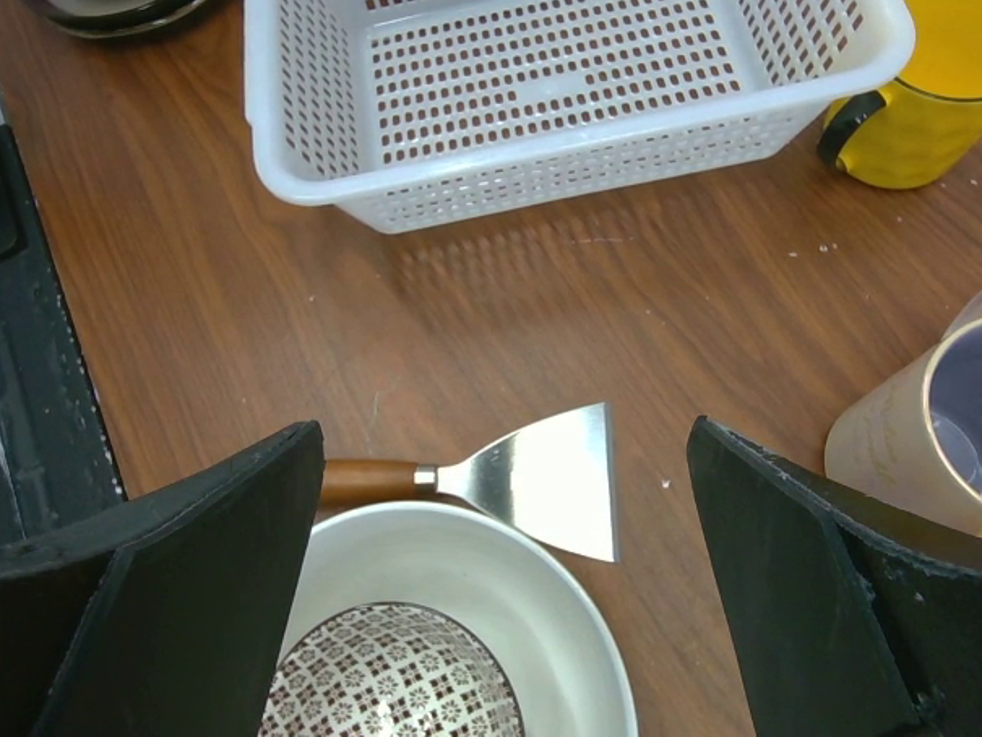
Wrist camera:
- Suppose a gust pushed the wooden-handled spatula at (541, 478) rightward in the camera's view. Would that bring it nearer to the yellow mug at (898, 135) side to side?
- yes
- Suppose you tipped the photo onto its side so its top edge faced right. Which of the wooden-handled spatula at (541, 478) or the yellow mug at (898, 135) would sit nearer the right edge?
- the yellow mug
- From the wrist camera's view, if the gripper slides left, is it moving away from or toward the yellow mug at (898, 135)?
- away from
